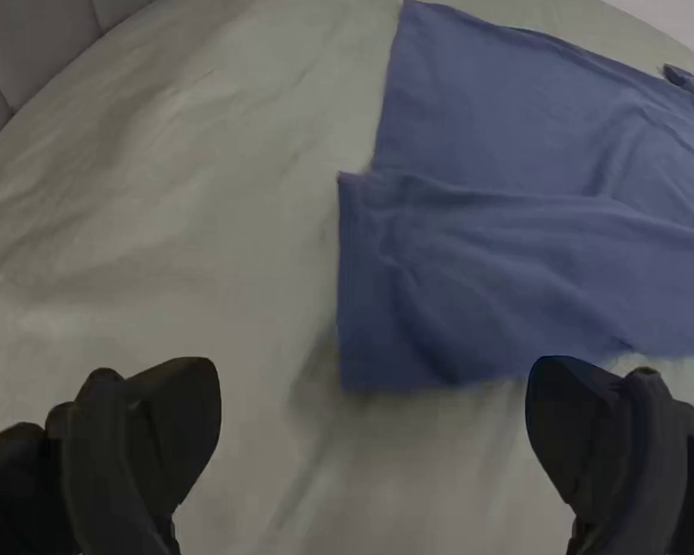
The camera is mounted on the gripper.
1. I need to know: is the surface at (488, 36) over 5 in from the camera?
yes
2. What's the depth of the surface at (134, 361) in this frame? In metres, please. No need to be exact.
Roughly 0.14 m from the viewpoint.
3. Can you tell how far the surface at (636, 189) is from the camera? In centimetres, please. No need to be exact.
19 cm.
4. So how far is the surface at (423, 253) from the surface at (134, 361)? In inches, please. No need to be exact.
That's roughly 6 in.
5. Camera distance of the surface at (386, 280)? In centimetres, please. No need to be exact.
Its depth is about 16 cm.
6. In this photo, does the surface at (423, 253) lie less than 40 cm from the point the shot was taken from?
yes
